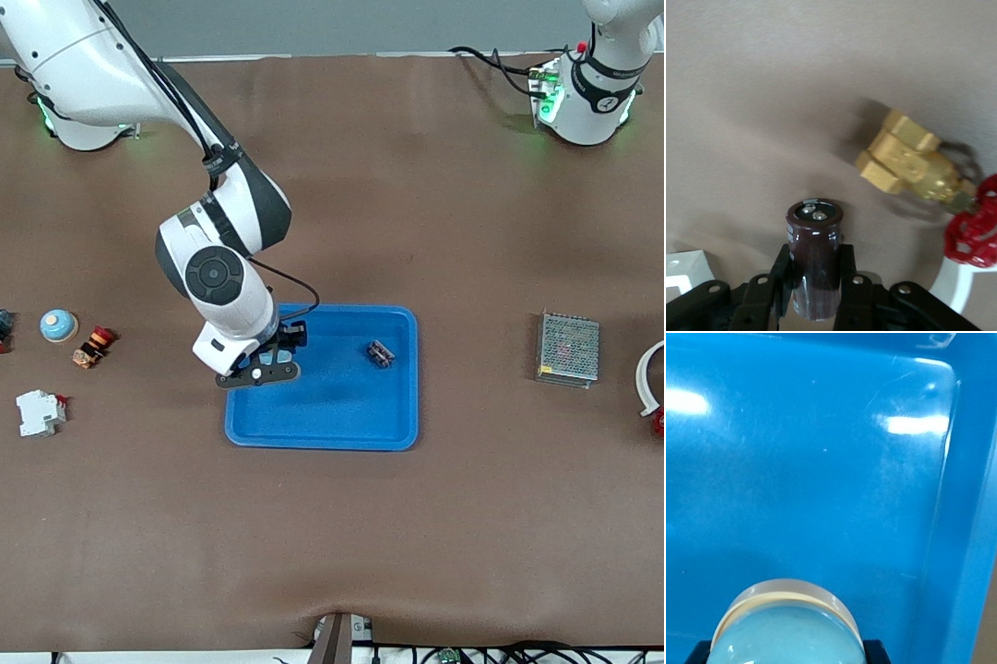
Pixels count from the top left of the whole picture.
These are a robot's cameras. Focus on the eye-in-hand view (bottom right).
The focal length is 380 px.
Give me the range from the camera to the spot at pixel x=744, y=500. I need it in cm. about 20.4 cm
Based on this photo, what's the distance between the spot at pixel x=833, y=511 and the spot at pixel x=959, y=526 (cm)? about 6.4 cm
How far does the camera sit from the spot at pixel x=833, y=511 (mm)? about 203 mm
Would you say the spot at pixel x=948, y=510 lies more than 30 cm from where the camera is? no
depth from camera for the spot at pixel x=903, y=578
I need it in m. about 0.206 m
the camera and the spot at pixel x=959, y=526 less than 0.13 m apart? no
